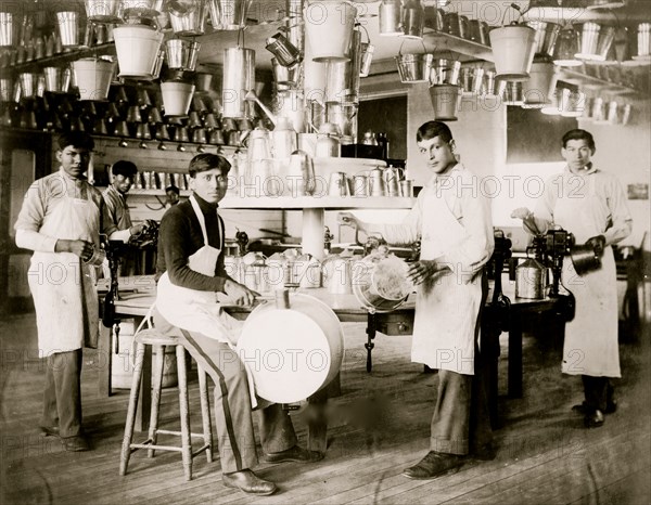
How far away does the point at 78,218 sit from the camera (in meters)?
3.77

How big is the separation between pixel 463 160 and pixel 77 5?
4.90 m

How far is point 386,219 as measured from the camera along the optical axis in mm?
8359

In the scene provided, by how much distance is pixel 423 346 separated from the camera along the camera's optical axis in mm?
3545

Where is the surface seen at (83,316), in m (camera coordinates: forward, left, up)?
(3.77, 1.25, -0.33)

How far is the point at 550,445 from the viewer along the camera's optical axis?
392 centimetres

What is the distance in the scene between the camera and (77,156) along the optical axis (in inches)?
147

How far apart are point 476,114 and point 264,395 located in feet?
22.4

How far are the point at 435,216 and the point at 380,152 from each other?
124 cm

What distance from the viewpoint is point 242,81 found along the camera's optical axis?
160 inches

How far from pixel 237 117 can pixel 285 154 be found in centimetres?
37

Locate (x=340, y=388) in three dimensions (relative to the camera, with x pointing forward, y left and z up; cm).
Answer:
(505, -10, -94)

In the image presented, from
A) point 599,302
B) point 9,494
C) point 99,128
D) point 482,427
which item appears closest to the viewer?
point 9,494

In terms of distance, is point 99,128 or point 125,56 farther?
point 99,128

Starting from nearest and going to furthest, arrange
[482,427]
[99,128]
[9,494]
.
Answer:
[9,494] → [482,427] → [99,128]

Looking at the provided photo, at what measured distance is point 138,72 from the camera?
3.62 meters

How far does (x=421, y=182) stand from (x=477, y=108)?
123 centimetres

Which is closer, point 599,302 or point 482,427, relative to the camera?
point 482,427

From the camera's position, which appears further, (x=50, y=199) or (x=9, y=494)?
(x=50, y=199)

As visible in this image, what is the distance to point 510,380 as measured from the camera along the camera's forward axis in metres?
5.03

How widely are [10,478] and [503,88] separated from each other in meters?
3.73

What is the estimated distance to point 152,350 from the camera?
4.35 meters

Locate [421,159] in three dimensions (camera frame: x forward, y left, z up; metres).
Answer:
(9.89, -1.30, 1.25)
